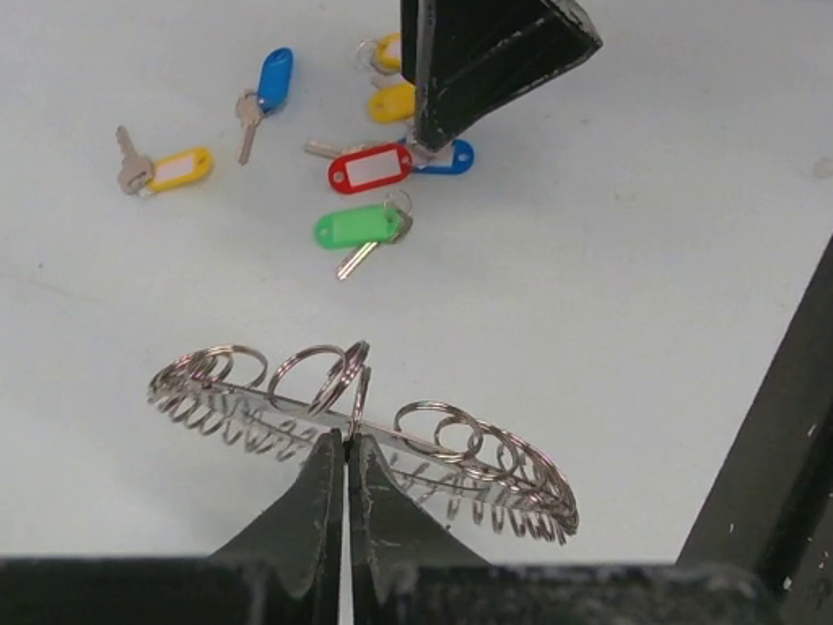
<question>Suppose the red-tagged key at <383, 165> was accidentally set down in the yellow-tagged key at <191, 165>'s spot. To return it, should it go right or left in this view?</question>
<answer>Right</answer>
<question>Dragging a cursor across the photo from the right edge to the left edge, which would it pass first, the red-tagged key at <383, 165> or the yellow-tagged key at <191, 165>?</question>
<answer>The red-tagged key</answer>
